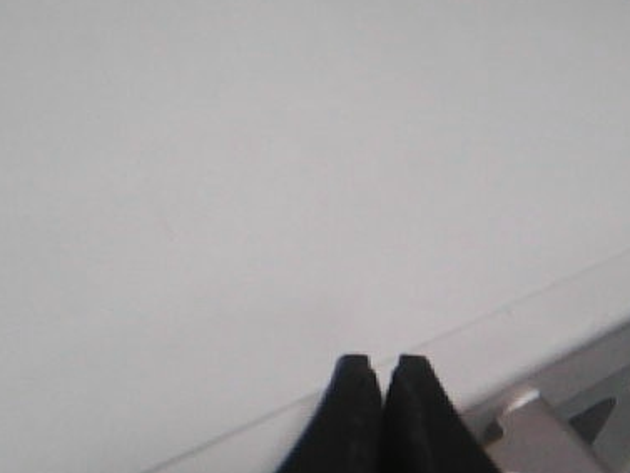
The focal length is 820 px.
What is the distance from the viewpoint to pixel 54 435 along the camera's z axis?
0.380 feet

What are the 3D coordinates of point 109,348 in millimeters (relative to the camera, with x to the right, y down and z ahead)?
(-30, 16, 126)

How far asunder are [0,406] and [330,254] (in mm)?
58

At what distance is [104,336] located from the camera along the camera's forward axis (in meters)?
0.128

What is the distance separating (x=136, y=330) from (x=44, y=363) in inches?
0.53

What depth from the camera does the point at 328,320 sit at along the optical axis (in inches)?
5.34

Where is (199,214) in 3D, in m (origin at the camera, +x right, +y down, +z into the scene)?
(-0.021, -0.004, 0.155)

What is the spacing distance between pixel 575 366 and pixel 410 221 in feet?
0.133

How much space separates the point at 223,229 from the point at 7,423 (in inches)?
2.00

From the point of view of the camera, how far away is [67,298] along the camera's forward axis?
13.3 centimetres

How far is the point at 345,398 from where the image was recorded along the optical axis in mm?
98

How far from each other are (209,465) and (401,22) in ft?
0.476

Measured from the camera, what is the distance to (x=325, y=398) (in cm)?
9.9

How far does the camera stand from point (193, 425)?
4.64 inches

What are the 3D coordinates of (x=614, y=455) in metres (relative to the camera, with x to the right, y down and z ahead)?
(0.083, 0.060, 0.227)

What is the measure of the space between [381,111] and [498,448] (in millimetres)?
82

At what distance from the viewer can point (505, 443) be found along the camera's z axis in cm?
13.8

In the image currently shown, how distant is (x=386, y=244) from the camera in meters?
0.153
